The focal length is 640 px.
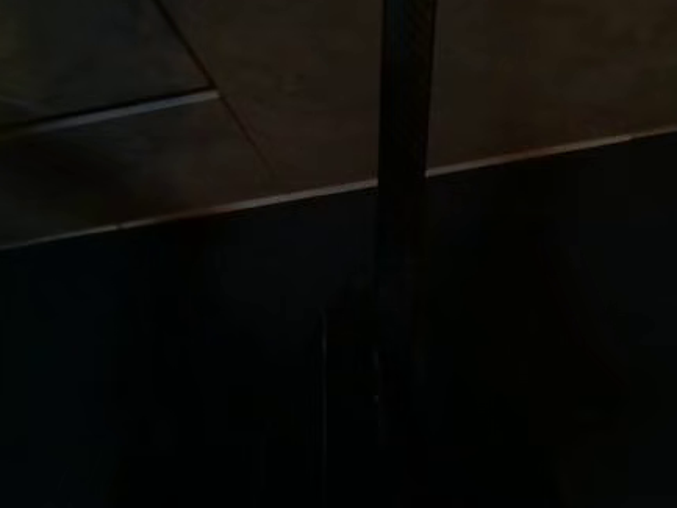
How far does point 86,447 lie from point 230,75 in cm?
50.8

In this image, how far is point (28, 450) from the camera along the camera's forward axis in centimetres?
69.9

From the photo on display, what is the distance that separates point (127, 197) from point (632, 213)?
0.506 m

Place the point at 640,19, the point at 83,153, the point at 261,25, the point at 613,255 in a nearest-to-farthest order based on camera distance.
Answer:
1. the point at 261,25
2. the point at 640,19
3. the point at 83,153
4. the point at 613,255

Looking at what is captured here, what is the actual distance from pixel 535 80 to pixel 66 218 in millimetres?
444

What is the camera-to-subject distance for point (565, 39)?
15.04 inches

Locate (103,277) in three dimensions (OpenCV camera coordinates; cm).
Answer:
(-26.5, 2.6, 71.1)

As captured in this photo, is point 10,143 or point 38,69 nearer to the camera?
point 38,69

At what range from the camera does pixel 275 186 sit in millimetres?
600

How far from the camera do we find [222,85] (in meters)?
0.366

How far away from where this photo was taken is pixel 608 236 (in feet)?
2.167

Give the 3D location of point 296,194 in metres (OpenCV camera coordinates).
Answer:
(-0.046, -0.064, 0.676)

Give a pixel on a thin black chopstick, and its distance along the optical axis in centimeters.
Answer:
[402,82], 7.0 centimeters

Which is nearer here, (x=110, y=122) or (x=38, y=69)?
(x=38, y=69)

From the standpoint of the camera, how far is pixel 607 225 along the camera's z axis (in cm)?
66.2

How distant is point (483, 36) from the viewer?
359 millimetres

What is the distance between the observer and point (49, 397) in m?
0.705

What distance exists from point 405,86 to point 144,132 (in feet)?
1.236
